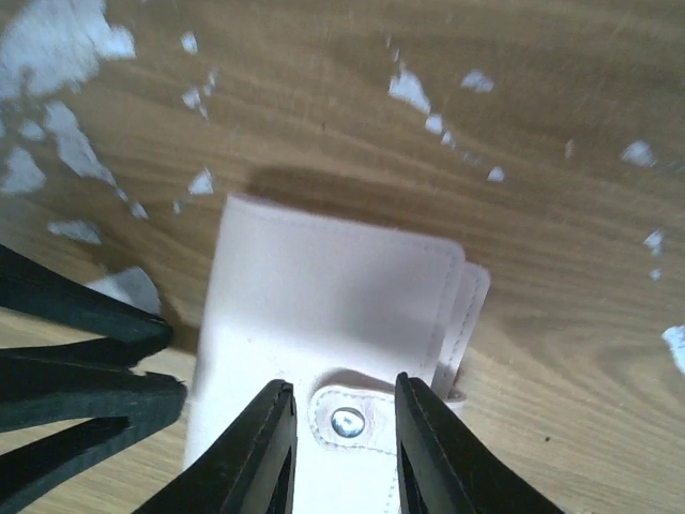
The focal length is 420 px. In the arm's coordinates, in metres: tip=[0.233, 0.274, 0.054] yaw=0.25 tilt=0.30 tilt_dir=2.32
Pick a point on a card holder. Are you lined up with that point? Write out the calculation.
Card holder: pixel (332, 305)
Going straight down, the gripper lands at: (359, 354)
Error right in the picture ≈ -0.008 m
Error up in the picture ≈ 0.014 m
Picture right, in the arm's axes = (cos(yaw), sin(yaw)) = (cos(0.25), sin(0.25)) = (0.969, 0.247)
Picture up, in the arm's axes = (-sin(yaw), cos(yaw)) = (-0.247, 0.969)
Move = error right × picture right + error up × picture up = -0.008 × (0.969, 0.247) + 0.014 × (-0.247, 0.969) = (-0.011, 0.012) m
Goal = tip + move = (0.233, 0.274) + (-0.011, 0.012) = (0.222, 0.286) m
Length of the move = √((-0.011)² + 0.012²) = 0.016 m
Lined up (within 0.02 m)? 0.016 < 0.02, so yes
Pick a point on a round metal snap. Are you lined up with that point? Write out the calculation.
Round metal snap: pixel (348, 422)
Going straight down, the gripper lands at: (359, 354)
Error right in the picture ≈ -0.003 m
Error up in the picture ≈ -0.020 m
Picture right, in the arm's axes = (cos(yaw), sin(yaw)) = (cos(0.25), sin(0.25)) = (0.969, 0.247)
Picture up, in the arm's axes = (-sin(yaw), cos(yaw)) = (-0.247, 0.969)
Move = error right × picture right + error up × picture up = -0.003 × (0.969, 0.247) + (-0.020) × (-0.247, 0.969) = (0.002, -0.020) m
Goal = tip + move = (0.233, 0.274) + (0.002, -0.020) = (0.235, 0.254) m
Length of the move = √(0.002² + (-0.020)²) = 0.02010 m
Lined up (within 0.02 m)? 0.02010 ≥ 0.02, so no
